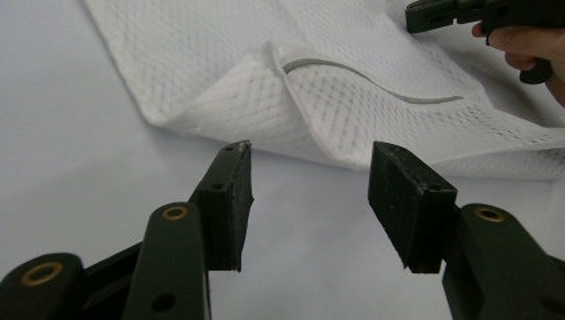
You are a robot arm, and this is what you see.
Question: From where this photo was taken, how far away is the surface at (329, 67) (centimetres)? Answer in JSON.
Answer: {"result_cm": 22.3}

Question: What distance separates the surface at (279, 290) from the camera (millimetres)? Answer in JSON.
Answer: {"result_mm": 149}

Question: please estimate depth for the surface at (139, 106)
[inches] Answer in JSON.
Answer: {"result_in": 6.5}

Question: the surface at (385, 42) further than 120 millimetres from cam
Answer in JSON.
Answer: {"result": true}

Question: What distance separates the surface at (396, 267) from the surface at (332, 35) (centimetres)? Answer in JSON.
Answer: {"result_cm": 19.0}

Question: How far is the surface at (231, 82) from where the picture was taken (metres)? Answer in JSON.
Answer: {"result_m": 0.173}

